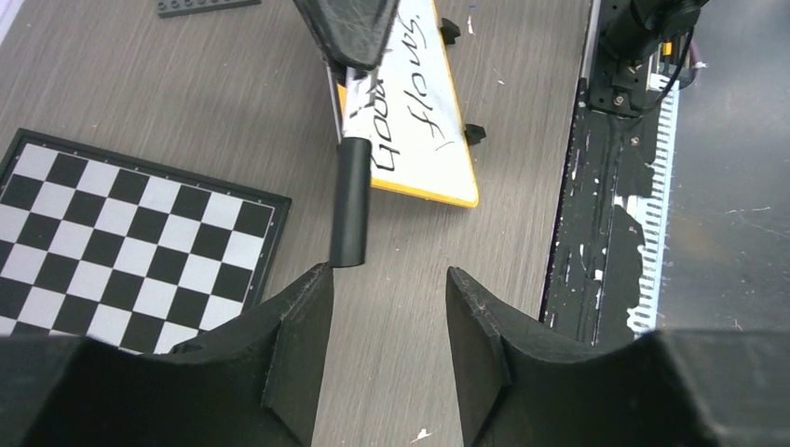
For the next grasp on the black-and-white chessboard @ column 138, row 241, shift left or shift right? left
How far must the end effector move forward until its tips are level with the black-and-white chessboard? 0.179 m
